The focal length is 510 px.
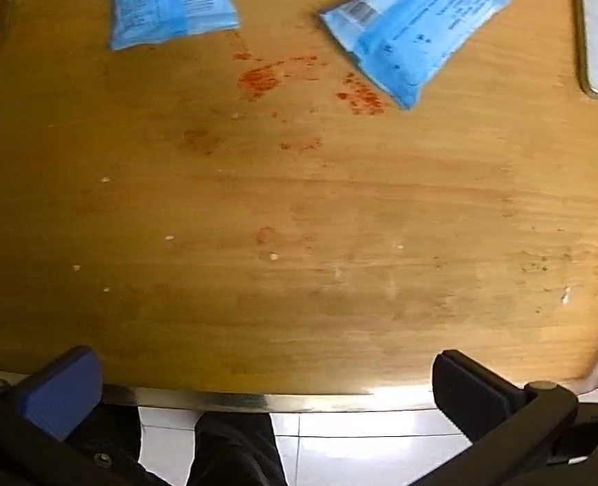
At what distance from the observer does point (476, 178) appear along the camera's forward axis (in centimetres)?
30.0

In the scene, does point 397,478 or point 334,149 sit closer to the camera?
point 334,149

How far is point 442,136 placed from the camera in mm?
300

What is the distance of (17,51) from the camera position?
284 mm

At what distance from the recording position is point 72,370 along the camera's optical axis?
0.10 metres

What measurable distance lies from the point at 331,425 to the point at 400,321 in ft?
2.72

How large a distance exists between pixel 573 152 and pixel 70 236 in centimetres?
32.6

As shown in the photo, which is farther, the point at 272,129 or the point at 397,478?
the point at 397,478

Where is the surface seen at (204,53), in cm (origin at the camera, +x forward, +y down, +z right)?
(29.4, -11.5, -5.7)

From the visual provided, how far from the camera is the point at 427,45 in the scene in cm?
28.5

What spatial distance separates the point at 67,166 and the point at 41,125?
34mm

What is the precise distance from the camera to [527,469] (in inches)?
2.72

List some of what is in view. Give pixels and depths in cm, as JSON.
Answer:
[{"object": "round wooden counter", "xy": [269, 247], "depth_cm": 28.7}, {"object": "shorter packet", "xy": [415, 14], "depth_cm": 28.5}]

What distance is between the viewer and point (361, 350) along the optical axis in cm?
28.6

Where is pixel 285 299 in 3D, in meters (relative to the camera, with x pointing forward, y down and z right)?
(0.285, 0.032, -0.007)

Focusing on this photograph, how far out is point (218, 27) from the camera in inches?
11.28

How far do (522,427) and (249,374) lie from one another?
8.71 inches
